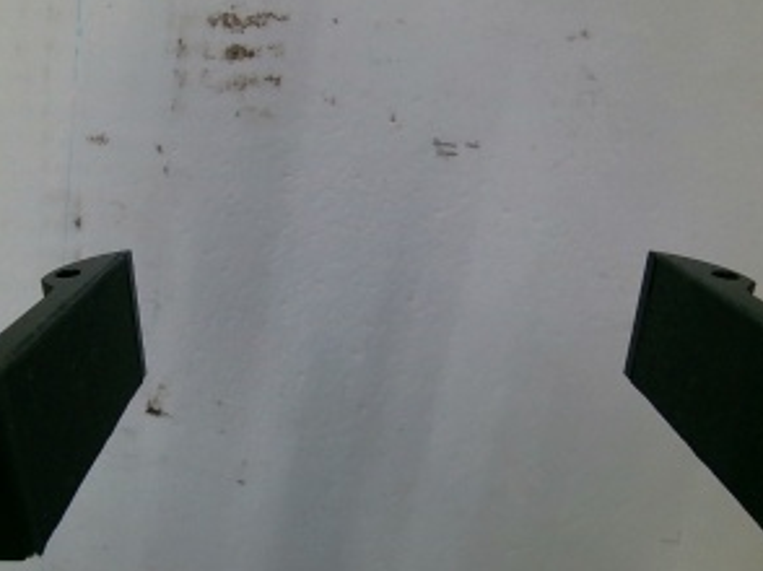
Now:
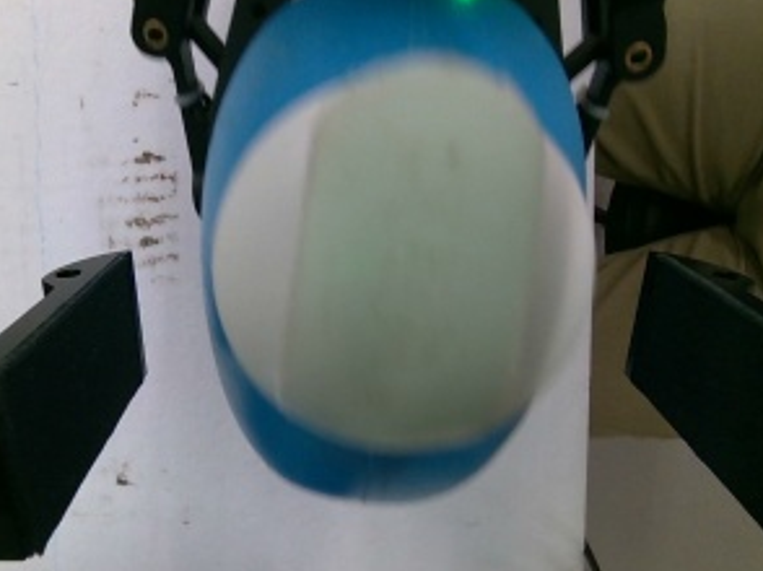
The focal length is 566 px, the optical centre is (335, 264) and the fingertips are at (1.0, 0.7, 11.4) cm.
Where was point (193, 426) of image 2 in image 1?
[268, 342]
